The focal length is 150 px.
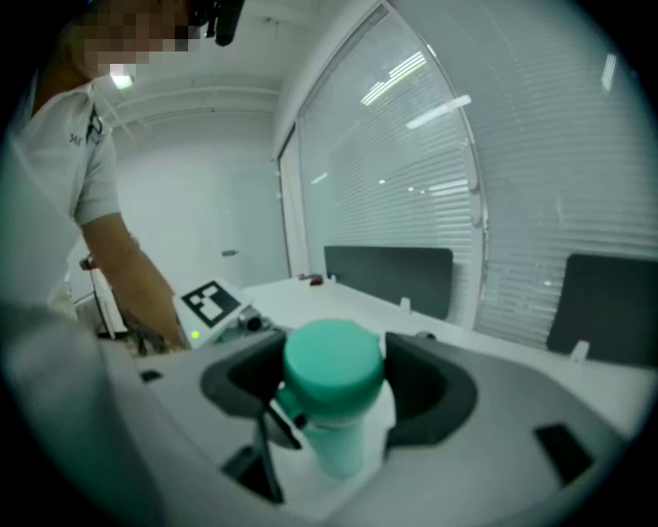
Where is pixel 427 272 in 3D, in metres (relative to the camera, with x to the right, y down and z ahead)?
(0.313, 0.041, 0.462)

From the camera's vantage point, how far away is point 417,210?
0.499 metres

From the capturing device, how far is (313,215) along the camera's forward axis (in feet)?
4.092

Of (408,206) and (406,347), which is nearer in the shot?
(406,347)

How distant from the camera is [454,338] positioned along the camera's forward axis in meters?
0.354

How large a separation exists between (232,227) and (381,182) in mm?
2089

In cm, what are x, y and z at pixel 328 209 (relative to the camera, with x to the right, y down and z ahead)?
(-2.4, -34.2, 102.4)

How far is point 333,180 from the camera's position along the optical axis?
923 millimetres

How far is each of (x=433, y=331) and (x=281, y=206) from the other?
7.786 feet

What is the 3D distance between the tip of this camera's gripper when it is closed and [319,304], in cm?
65.2

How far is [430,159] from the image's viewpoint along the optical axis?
16.33 inches

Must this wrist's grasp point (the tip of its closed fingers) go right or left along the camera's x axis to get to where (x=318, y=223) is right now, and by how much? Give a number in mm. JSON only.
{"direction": "left", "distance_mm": 100}

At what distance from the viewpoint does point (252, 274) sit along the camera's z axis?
2104 millimetres

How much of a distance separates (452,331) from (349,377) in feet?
1.696

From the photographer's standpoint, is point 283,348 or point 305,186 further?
point 305,186

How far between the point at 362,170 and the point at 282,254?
6.167ft

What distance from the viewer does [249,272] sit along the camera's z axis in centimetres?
208.5

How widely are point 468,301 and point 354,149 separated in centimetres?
84.0

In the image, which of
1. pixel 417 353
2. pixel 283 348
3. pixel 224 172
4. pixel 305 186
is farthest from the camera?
pixel 224 172

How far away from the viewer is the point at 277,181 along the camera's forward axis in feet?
7.138

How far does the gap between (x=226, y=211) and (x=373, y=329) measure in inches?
91.44

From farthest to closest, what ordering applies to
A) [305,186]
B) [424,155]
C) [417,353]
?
[305,186], [424,155], [417,353]

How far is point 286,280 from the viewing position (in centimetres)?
125.6

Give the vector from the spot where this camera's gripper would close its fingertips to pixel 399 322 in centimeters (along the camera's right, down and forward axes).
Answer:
(24.2, 16.7, 38.8)

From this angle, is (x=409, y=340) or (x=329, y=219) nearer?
(x=409, y=340)

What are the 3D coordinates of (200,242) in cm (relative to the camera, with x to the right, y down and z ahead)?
(-178.7, -23.6, 173.9)

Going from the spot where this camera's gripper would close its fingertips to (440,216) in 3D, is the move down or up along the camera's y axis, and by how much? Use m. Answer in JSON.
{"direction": "up", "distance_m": 0.192}
